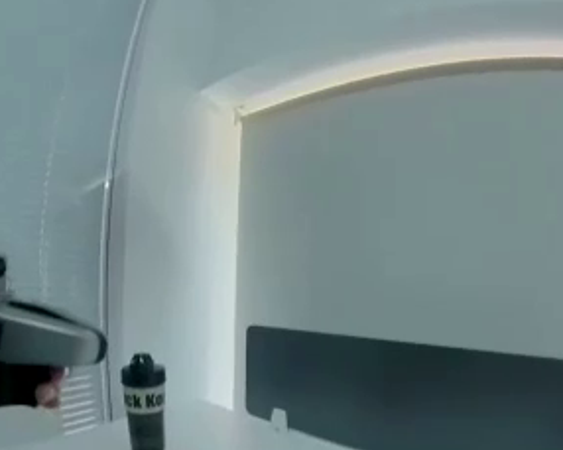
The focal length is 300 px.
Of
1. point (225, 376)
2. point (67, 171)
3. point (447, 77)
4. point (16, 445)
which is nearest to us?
point (16, 445)

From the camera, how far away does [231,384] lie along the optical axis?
907mm

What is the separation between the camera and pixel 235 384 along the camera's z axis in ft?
2.930

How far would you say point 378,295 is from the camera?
0.727 meters

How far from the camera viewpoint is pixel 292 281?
86.3cm

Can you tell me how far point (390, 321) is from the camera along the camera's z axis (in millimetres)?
696

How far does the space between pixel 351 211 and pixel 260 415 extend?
587 millimetres

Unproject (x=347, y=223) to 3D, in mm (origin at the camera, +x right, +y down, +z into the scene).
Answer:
(179, -9, 820)

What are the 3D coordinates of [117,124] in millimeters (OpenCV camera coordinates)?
(-433, -293, 762)

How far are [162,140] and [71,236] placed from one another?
38.8 centimetres

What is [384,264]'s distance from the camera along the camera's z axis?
740 millimetres

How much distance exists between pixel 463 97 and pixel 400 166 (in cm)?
25.5

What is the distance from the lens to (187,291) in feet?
2.782

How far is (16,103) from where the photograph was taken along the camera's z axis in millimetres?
553

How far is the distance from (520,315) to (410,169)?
0.436 m

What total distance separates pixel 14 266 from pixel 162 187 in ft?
1.456

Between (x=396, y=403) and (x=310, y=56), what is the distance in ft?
3.038

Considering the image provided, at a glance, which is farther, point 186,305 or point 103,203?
point 186,305

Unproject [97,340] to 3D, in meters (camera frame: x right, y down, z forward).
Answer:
(-0.124, 0.072, 0.167)

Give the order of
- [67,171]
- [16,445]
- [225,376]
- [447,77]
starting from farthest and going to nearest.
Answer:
[225,376] > [447,77] > [67,171] > [16,445]

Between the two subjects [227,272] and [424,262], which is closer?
[424,262]

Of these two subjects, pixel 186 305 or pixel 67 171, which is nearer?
pixel 67 171

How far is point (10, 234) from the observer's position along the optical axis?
50.9 centimetres
